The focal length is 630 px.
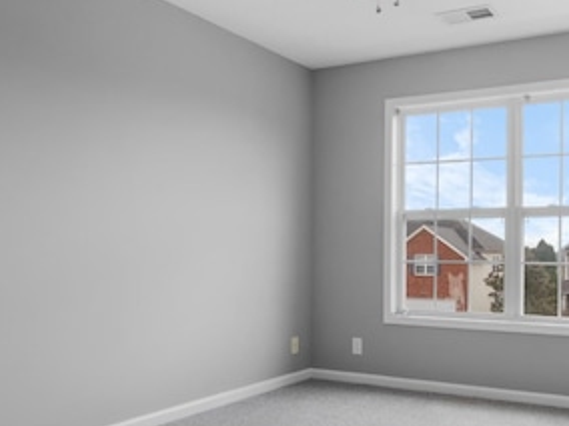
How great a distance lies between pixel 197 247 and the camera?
13.6 feet

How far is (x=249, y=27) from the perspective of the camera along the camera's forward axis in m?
4.31

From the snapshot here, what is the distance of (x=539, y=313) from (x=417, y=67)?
2.00 meters

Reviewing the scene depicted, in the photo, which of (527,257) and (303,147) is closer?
(527,257)

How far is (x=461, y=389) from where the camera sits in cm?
420

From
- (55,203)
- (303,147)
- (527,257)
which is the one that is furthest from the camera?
(303,147)

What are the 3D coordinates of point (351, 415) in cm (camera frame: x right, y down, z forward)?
(42, 125, 381)

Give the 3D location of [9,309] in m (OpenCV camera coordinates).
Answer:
(-1.23, 0.45, 3.19)

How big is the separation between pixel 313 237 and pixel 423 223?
3.03ft

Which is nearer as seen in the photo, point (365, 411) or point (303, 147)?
point (365, 411)

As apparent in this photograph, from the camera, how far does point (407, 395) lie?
14.0 ft

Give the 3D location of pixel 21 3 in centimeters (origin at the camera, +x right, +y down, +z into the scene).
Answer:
(-119, -98, 331)

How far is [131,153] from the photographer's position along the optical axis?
378 centimetres

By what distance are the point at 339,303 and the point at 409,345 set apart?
2.21 feet

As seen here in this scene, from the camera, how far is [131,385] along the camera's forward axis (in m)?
3.70

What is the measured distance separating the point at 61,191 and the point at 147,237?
579mm

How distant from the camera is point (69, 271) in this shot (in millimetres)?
3446

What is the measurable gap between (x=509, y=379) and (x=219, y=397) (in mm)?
1930

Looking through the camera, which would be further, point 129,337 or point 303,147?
point 303,147

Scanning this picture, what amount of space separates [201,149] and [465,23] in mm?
1864

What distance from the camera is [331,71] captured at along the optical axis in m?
5.07

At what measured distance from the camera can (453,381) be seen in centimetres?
426

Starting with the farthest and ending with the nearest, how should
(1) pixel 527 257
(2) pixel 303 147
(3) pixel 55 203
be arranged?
(2) pixel 303 147
(1) pixel 527 257
(3) pixel 55 203
